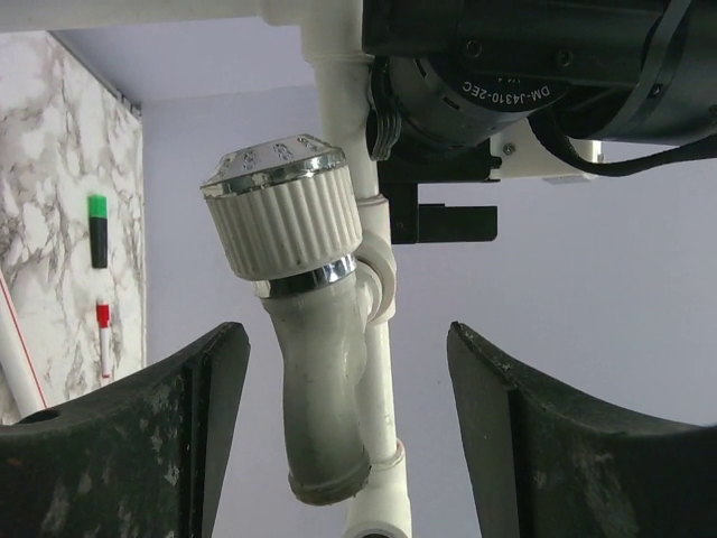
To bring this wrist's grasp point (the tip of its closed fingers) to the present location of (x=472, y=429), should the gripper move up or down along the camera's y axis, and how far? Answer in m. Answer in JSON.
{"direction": "down", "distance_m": 0.020}

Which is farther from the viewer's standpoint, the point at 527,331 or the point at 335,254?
the point at 527,331

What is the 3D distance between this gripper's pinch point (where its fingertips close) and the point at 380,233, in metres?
0.074

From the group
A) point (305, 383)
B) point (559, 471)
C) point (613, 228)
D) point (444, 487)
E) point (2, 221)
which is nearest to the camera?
point (559, 471)

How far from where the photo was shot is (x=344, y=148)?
0.204 meters

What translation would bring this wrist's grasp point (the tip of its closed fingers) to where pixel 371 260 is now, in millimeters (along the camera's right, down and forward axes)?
(10, -25, 45)

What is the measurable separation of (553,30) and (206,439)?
147 millimetres

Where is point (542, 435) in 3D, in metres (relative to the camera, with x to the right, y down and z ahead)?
(0.027, 0.025, 0.066)

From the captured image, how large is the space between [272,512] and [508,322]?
501 millimetres

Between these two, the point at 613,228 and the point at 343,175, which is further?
the point at 613,228

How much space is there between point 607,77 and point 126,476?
158 mm

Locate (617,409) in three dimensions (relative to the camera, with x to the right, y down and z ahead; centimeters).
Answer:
(4.2, 2.3, 7.2)

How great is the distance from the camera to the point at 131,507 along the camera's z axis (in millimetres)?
75

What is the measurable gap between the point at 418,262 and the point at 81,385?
530 millimetres

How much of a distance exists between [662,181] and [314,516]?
0.830 meters

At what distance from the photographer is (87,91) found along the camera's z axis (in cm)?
63.8

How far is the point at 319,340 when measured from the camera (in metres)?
0.112

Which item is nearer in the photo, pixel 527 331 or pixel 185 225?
pixel 527 331

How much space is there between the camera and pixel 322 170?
0.341ft

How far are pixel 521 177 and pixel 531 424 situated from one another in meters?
0.197

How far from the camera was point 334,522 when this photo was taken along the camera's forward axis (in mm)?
707

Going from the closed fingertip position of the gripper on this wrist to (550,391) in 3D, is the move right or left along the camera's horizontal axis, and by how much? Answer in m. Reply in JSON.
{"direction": "right", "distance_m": 0.042}

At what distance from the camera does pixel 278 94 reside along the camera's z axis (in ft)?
2.735

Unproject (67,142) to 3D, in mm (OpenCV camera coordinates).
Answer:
(-396, -174, 584)

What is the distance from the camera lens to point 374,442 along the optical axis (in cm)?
25.0

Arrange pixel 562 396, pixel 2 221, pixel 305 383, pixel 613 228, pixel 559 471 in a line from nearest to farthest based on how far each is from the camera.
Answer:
pixel 559 471, pixel 562 396, pixel 305 383, pixel 2 221, pixel 613 228

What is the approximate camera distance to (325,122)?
206 mm
